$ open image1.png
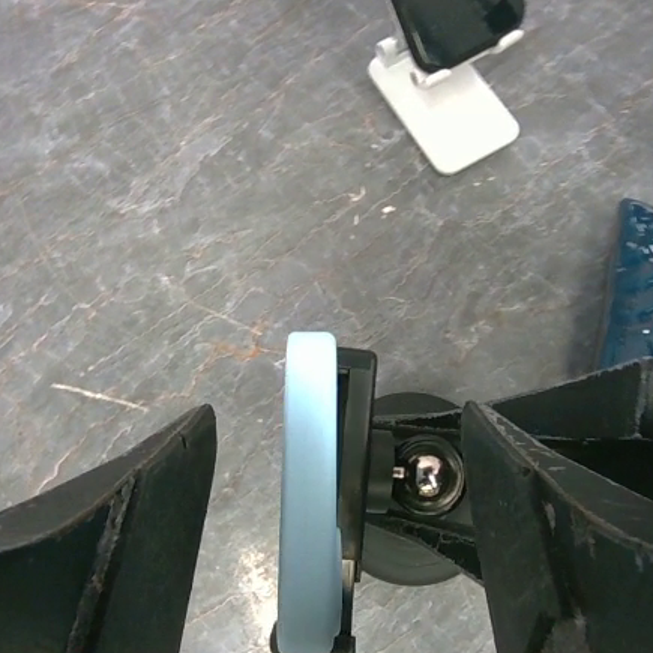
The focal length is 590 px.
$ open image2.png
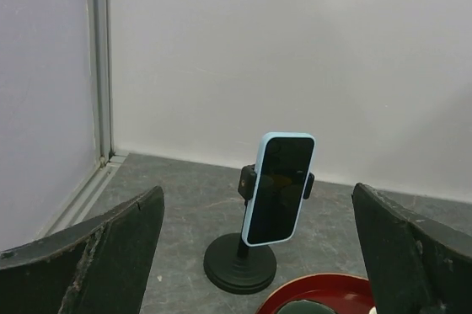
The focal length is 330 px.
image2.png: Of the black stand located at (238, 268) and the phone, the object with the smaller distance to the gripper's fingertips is the phone.
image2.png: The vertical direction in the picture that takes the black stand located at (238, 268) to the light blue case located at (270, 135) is up.
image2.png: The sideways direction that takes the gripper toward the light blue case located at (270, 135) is right.
